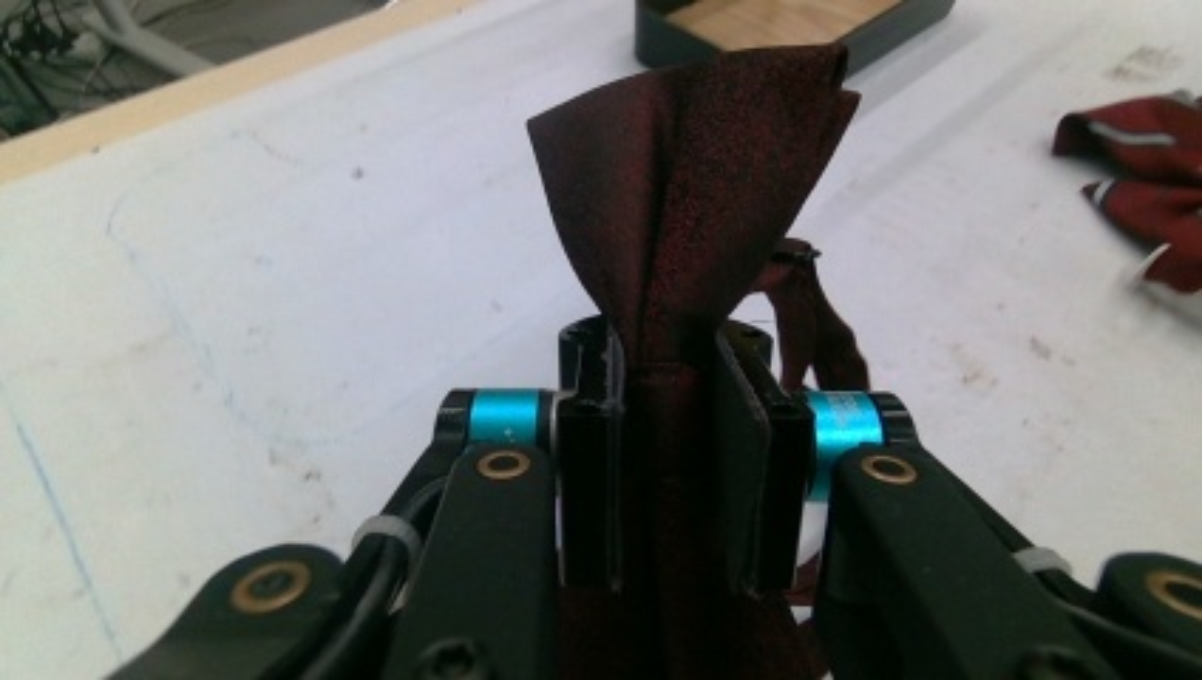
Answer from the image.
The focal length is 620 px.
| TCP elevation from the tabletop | 8.5 cm |
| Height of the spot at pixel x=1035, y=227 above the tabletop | 0.0 cm |
